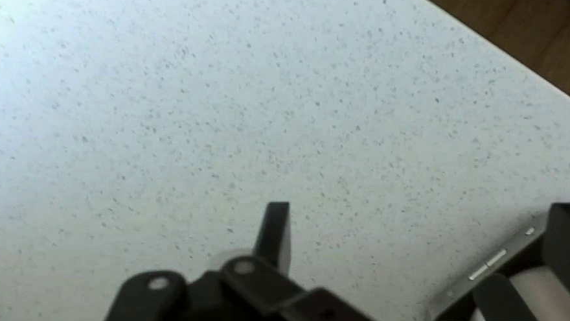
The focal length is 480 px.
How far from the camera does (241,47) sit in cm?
40.4

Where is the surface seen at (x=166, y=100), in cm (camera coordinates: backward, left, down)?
(-42.5, 10.2, -5.2)

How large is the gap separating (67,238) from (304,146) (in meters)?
0.247

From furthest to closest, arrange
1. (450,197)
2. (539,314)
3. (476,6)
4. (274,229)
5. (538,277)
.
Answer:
1. (476,6)
2. (450,197)
3. (538,277)
4. (539,314)
5. (274,229)

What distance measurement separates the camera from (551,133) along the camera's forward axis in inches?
14.94

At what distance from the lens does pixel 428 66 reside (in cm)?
38.3

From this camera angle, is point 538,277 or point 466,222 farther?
point 466,222

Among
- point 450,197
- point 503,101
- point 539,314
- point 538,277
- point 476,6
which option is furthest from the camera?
point 476,6

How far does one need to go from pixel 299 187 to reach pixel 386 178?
3.05 inches

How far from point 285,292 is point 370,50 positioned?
314 millimetres

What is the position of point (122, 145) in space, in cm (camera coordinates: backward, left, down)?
(-44.1, 14.5, -1.3)

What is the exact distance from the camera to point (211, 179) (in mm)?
436

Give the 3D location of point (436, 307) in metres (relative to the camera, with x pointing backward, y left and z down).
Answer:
(-0.412, -0.135, 0.131)

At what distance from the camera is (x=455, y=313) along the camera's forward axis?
1.283 feet

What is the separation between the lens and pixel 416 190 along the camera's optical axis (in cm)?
40.9

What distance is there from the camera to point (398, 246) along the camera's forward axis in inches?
16.67

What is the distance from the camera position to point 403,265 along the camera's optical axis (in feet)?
1.401

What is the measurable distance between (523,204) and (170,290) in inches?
14.61

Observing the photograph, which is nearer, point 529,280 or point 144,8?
point 529,280

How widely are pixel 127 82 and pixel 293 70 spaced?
14.5 cm

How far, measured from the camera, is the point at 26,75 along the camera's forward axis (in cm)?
43.9

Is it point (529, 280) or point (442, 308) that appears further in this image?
point (442, 308)
